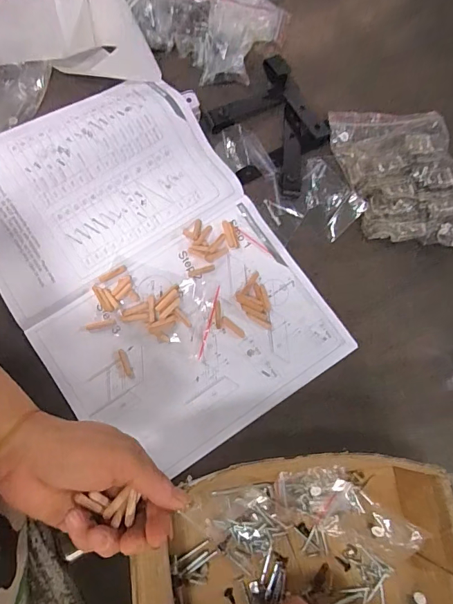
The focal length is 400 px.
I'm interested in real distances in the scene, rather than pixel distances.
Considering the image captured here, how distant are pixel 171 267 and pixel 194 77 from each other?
0.251 metres

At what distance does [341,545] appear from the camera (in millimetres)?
376

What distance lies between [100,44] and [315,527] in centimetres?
58.8

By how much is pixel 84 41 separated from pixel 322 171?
0.322 m

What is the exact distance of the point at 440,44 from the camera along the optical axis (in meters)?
0.587

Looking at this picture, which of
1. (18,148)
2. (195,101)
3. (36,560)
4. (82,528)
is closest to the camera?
(82,528)

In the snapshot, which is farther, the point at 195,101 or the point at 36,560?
the point at 195,101

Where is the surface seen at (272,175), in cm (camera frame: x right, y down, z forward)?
(5.1, -14.3, 47.7)

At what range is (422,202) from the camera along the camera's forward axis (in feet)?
1.502

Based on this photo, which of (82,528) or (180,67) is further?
(180,67)

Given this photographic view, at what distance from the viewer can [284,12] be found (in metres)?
0.543

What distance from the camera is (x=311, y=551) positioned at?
372 millimetres

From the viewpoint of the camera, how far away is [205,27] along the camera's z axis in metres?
0.531

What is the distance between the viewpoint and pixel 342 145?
1.613 ft

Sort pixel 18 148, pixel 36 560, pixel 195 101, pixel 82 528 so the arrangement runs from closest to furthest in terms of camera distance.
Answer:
pixel 82 528, pixel 36 560, pixel 18 148, pixel 195 101

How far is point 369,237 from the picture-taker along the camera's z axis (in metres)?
0.458

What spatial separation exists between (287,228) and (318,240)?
3.7 centimetres

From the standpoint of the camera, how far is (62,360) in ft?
1.299

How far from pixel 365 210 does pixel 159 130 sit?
24.6cm

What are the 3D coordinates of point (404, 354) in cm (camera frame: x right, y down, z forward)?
(19.3, 5.9, 44.9)

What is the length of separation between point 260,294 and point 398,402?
18.5cm

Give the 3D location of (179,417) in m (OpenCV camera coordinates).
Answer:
(-0.049, 0.119, 0.396)
